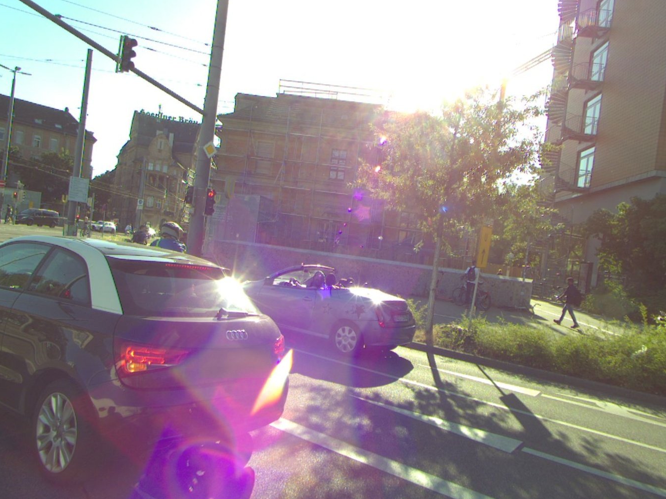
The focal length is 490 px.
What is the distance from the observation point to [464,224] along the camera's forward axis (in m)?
11.5

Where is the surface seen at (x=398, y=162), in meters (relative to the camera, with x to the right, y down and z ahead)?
(1.40, -1.79, 10.54)

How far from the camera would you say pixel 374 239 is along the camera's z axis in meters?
39.7

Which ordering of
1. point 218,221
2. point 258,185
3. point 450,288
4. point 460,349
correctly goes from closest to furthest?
1. point 460,349
2. point 450,288
3. point 218,221
4. point 258,185

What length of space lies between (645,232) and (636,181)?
593 centimetres

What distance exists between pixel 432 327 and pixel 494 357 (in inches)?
65.2

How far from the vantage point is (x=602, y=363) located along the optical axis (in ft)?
28.8

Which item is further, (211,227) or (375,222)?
(375,222)

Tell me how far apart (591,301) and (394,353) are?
2036 centimetres

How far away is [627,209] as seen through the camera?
25.5 m

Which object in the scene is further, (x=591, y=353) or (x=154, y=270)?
(x=591, y=353)

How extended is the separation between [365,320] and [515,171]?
5.36 meters

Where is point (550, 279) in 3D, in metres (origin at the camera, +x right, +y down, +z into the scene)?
(16.16, 2.18, 36.63)

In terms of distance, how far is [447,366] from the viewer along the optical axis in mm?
8695

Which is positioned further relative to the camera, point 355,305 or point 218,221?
point 218,221

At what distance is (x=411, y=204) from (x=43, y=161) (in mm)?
82469

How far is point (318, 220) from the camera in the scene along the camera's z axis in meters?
39.1

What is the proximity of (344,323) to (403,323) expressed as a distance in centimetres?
108

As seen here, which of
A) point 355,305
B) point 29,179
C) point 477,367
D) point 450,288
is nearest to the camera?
point 355,305

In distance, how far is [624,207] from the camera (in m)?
25.4

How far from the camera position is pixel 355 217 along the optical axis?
39.0 meters

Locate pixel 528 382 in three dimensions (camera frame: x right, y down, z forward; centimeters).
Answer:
(331, 217, 831)

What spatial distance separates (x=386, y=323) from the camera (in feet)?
26.9
